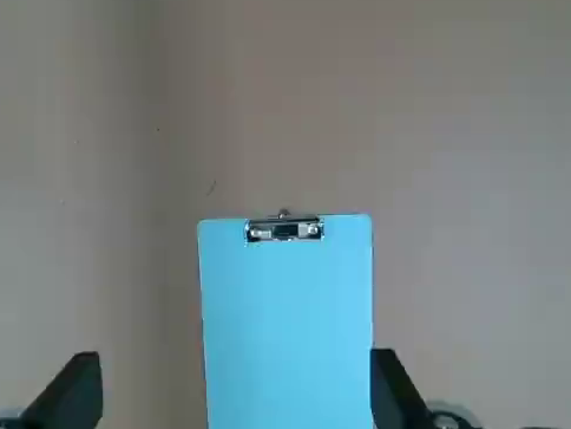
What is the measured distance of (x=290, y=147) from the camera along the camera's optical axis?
22.59 inches

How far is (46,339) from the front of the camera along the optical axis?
0.589 metres

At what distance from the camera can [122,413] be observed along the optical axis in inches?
23.84

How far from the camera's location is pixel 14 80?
543 millimetres

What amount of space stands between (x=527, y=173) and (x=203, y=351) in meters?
0.474

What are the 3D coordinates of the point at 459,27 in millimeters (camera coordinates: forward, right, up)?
(559, 214, 230)

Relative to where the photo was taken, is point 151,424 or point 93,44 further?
point 151,424

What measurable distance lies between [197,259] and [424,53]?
38.3 centimetres

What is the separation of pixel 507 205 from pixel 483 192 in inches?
1.43

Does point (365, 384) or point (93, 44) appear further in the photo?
point (365, 384)

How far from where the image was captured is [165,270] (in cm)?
58.5

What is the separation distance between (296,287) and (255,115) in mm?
227

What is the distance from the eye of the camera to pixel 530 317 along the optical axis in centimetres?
61.3

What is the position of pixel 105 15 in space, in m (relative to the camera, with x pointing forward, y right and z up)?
(0.539, -0.221, 0.244)

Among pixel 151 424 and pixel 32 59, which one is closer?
pixel 32 59

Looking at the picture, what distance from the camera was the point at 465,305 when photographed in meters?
0.607

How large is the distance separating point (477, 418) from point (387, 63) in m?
0.477

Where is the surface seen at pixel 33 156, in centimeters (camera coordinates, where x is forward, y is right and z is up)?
(55.7, -31.8, 7.3)

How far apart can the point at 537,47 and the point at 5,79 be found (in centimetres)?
66.1

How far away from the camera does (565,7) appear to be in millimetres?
560

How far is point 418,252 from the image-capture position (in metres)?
0.596
